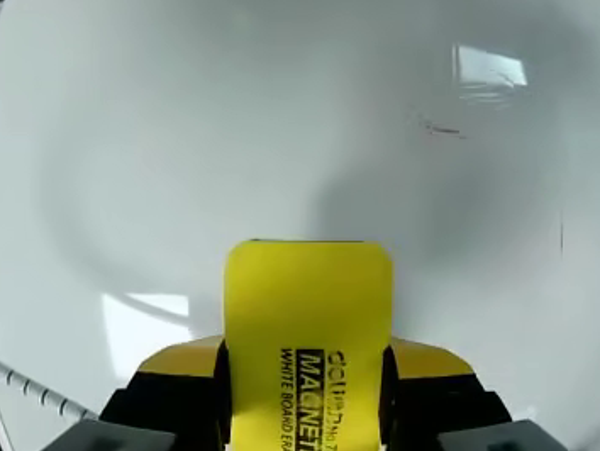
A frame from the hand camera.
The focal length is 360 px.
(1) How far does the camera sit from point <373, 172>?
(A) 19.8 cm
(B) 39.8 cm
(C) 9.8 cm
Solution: A
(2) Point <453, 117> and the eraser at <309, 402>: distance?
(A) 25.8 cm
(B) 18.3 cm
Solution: B
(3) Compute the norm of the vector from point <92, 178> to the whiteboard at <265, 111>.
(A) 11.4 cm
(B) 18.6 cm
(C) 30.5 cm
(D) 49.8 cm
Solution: A
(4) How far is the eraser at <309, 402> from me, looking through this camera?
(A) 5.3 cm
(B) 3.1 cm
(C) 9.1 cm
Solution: C
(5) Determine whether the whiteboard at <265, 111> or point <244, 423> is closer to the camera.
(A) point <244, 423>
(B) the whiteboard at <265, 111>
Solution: A
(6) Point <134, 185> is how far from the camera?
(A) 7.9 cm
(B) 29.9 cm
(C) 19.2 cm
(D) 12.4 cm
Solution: C
